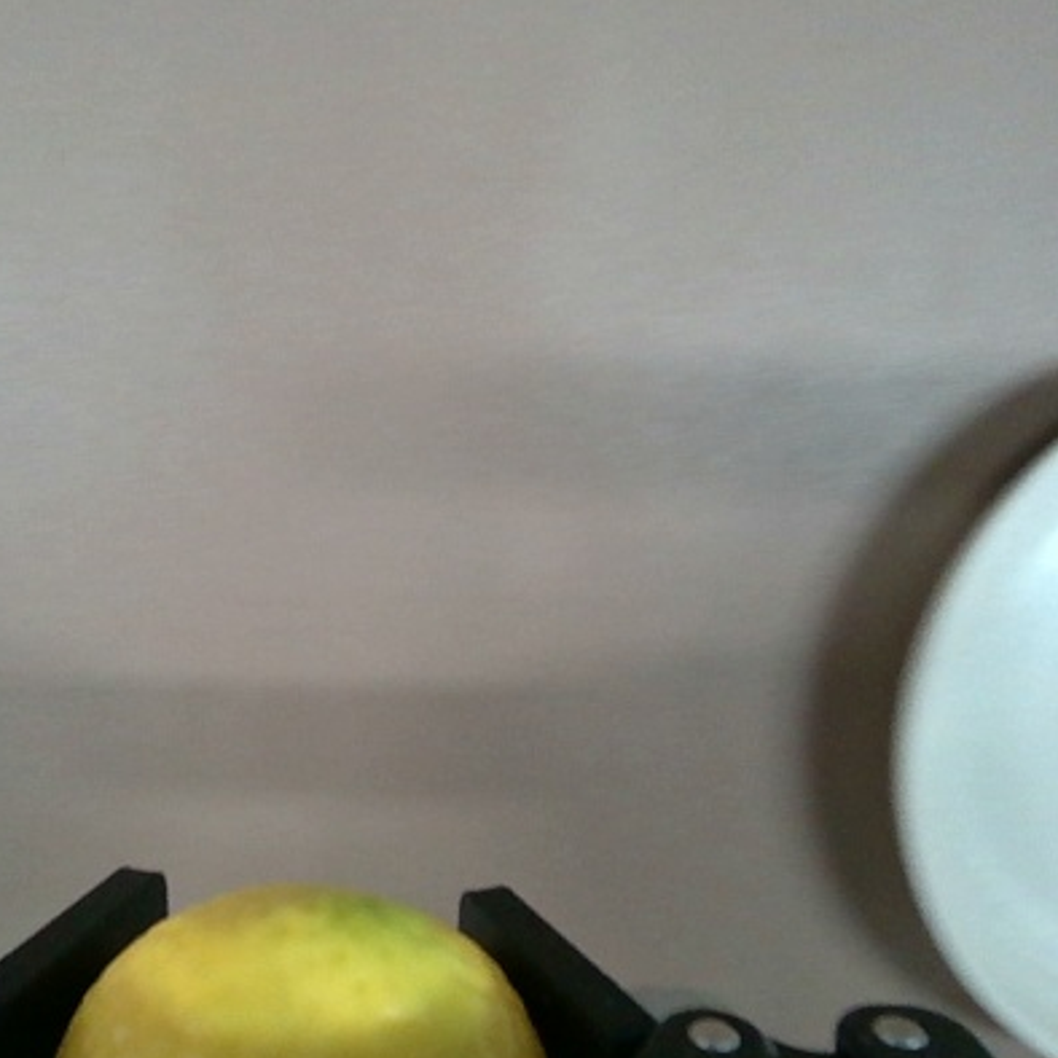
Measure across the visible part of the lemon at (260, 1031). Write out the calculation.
Physical span ≈ 4.9 cm
Endpoints: (68, 1031), (533, 1031)
Apparent span = 533 − 68 = 465 px
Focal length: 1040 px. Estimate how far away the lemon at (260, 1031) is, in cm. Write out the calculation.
Distance from the camera = focal length × physical span ÷ apparent span = 1040 × 4.9 ÷ 465 = 11.0 cm
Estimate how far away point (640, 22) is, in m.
0.24
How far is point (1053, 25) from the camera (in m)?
0.25
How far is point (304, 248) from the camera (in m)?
0.25
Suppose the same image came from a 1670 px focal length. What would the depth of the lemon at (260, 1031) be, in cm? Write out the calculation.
Distance from the camera = focal length × physical span ÷ apparent span = 1670 × 4.9 ÷ 465 = 17.6 cm
